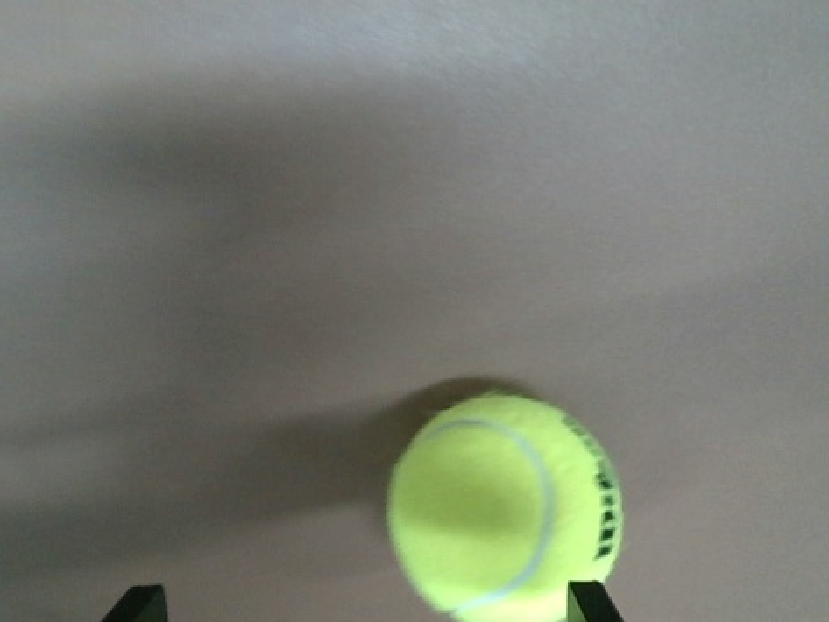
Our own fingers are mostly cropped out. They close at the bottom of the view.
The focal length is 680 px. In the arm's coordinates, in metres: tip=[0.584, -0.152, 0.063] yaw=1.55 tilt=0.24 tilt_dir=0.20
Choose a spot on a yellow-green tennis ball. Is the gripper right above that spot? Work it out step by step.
Yellow-green tennis ball: pixel (503, 491)
Going straight down, the gripper lands at: (367, 464)
Error right in the image: about 0.037 m
Error up in the image: about 0.017 m (measured in the arm's xy plane; from this camera angle, the point appears below the landing spot)
Image right, in the arm's axes = (cos(yaw), sin(yaw)) = (cos(1.55), sin(1.55)) = (0.021, 1.000)
Image up, in the arm's axes = (-sin(yaw), cos(yaw)) = (-1.000, 0.021)
Move = error right * image right + error up * image up = 0.037 * (0.021, 1.000) + 0.017 * (-1.000, 0.021) = (-0.016, 0.037) m
New position = tip + move = (0.584, -0.152) + (-0.016, 0.037) = (0.568, -0.115) m
Length of the move = sqrt((-0.016)^2 + 0.037^2) = 0.040 m
Lined up (within 0.02 m)? 0.040 >= 0.02, so no
